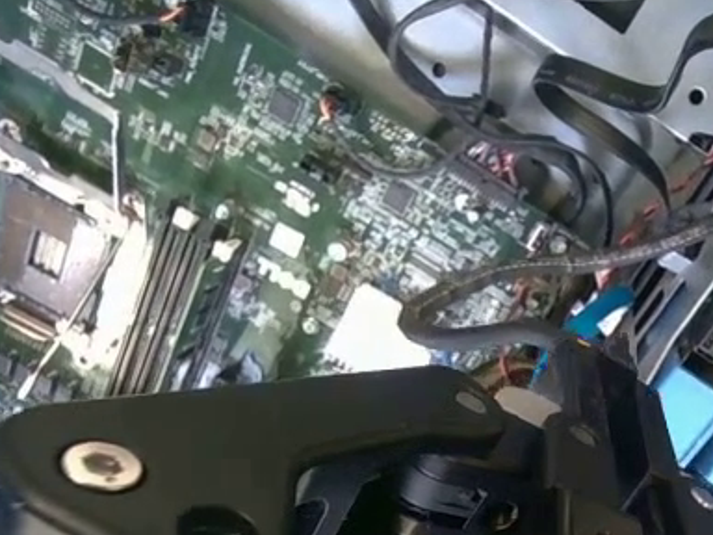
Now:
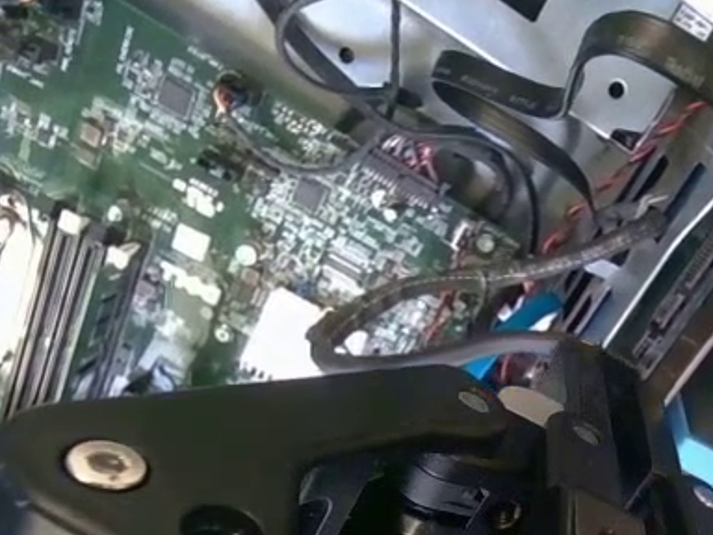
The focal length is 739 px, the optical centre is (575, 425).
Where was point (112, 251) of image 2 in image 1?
[218, 246]
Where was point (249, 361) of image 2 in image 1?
[333, 352]
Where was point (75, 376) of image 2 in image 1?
[175, 361]
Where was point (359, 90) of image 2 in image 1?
[452, 99]
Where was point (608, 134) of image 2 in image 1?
[686, 137]
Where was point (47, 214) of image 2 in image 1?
[163, 211]
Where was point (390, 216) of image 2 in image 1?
[472, 218]
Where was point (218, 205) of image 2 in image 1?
[314, 205]
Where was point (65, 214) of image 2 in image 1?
[180, 211]
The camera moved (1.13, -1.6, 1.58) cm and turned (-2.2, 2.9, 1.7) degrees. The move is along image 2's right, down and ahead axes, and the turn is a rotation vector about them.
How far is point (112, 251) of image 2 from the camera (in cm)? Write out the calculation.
Match in image 1: (218, 246)
Lens distortion: small
Corrected for the turn = (218, 246) rotated by (2.2, -2.9, -1.7) degrees = (161, 222)
Disparity in x = 161 - 112 = 49 px
Pixels from centre = 161 - 575 = -414 px
Depth = (focal length × move right - pixels from centre × move ahead) / disparity = (739 × 1.13 - (-414) × 1.58) / 49 = (835.07 - (-654.12)) / 49 = 1489.19 / 49 = 30.4 cm
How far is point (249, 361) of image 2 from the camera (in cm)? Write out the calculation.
Match in image 1: (333, 352)
Lens distortion: small
Corrected for the turn = (333, 352) rotated by (2.2, -2.9, -1.7) degrees = (287, 330)
Disparity in x = 287 - 249 = 38 px
Pixels from centre = 287 - 575 = -288 px
Depth = (focal length × move right - pixels from centre × move ahead) / disparity = (739 × 1.13 - (-288) × 1.58) / 38 = (835.07 - (-455.04)) / 38 = 1290.11 / 38 = 34.0 cm
